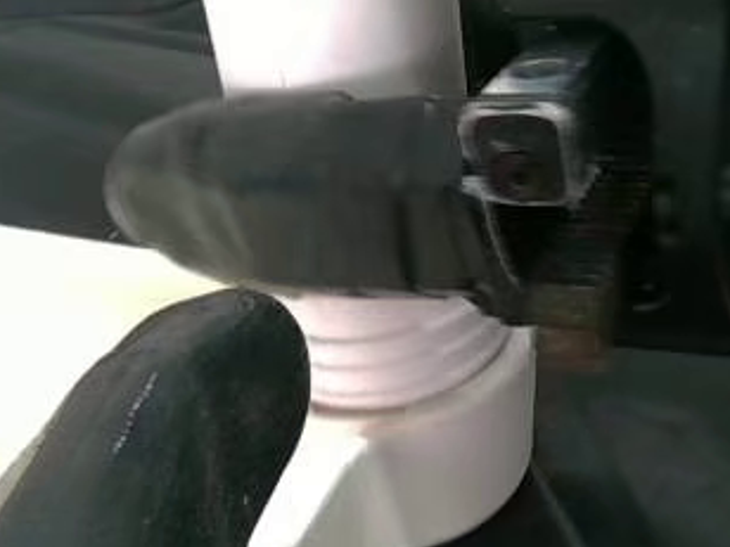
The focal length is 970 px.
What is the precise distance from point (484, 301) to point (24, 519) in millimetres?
61

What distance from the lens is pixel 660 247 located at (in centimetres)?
10.8

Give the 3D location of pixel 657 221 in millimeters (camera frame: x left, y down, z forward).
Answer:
(-33, -6, 107)

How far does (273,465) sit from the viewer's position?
96 mm

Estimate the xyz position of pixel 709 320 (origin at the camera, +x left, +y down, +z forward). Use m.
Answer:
(-0.040, 0.005, 0.110)

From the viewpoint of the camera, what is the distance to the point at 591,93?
0.323 ft

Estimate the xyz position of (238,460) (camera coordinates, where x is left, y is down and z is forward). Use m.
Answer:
(0.010, 0.016, 0.084)

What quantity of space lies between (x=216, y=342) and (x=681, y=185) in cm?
5.3

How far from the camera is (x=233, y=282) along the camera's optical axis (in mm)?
136

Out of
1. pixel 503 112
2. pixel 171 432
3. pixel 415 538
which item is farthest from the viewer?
pixel 415 538

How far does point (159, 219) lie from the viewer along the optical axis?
13.3 cm

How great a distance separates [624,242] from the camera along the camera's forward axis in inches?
4.15

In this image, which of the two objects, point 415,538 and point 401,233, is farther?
point 415,538

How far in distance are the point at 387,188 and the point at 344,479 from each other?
0.052m

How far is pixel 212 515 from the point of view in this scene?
0.075 metres

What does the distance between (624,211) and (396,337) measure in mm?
45

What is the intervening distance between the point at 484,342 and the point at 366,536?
36 mm

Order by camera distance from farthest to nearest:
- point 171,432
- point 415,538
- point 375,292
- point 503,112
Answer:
point 415,538
point 375,292
point 503,112
point 171,432

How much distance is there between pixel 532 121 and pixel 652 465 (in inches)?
3.90

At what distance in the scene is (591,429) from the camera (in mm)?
181

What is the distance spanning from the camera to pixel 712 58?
9.6cm

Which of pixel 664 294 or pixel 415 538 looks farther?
pixel 415 538

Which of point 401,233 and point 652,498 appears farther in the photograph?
point 652,498
